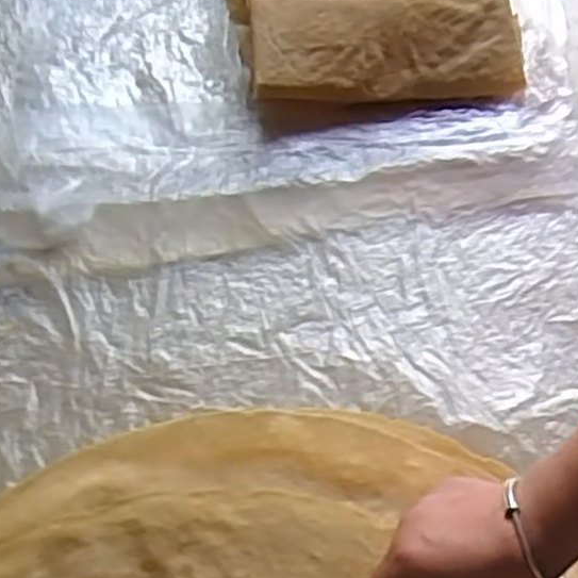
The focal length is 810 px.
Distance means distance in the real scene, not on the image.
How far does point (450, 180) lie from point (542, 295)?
15.2cm

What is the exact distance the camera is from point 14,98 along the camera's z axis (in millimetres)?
863

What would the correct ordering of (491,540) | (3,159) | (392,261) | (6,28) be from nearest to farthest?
(491,540), (392,261), (3,159), (6,28)

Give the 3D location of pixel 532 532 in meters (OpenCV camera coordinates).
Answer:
(0.133, 0.132, 0.444)

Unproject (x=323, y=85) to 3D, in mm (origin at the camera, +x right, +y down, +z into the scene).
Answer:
(33, -199, 781)

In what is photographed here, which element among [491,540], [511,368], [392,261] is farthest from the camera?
[392,261]

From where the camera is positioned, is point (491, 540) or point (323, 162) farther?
point (323, 162)

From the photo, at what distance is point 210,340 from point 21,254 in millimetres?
192

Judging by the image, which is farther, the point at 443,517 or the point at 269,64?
the point at 269,64

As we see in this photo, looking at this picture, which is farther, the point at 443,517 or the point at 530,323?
the point at 530,323

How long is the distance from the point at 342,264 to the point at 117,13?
43.2 cm

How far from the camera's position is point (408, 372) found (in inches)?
25.31

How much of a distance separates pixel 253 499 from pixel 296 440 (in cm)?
4.6

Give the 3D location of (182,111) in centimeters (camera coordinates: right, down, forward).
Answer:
(-10.5, -17.9, 82.0)

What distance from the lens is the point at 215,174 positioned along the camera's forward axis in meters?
0.751

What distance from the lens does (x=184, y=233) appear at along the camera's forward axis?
74.2 cm

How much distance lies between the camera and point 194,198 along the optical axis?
2.417 ft

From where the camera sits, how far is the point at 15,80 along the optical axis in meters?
0.874

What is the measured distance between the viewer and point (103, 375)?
0.670m

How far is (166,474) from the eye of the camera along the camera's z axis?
1.809 ft

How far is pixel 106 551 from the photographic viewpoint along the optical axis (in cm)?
53.0

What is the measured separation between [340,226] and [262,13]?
0.771 feet

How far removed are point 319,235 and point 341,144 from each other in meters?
0.100
